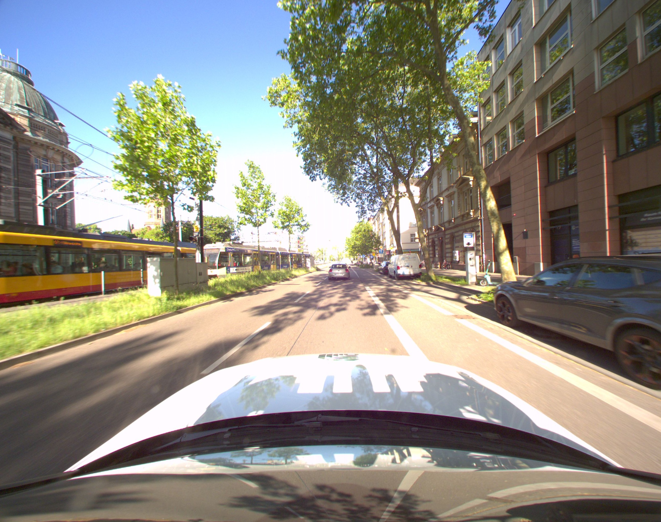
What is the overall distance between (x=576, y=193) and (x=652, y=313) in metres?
14.0

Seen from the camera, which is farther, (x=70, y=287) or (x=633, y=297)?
(x=70, y=287)

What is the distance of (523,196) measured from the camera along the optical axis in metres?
16.3

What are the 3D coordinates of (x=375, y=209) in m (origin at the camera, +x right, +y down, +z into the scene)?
(4.80, -5.94, 29.57)

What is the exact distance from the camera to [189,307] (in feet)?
26.6

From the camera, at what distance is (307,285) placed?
1570 cm

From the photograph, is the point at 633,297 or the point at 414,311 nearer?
the point at 633,297

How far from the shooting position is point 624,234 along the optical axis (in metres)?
11.0

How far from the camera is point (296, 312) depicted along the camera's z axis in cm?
739

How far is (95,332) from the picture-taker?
17.1 feet

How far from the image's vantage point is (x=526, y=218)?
16.1 m

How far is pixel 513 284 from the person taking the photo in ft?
17.6

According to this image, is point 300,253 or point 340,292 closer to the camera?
point 340,292

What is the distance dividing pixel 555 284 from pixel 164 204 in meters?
12.4

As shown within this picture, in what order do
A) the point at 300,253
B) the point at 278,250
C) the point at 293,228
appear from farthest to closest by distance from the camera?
the point at 300,253
the point at 278,250
the point at 293,228

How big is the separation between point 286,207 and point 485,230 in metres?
19.9

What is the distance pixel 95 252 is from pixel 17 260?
10.5ft

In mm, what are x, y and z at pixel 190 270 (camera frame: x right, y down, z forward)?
(-7157, 525, 12197)

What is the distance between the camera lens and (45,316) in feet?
19.6

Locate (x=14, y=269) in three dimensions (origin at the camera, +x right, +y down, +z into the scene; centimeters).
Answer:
(-1323, 39, 1022)

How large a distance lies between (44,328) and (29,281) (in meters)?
8.33

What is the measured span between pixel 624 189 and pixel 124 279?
1016 inches

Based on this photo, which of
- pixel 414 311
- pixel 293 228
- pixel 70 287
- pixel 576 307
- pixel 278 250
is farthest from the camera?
pixel 278 250
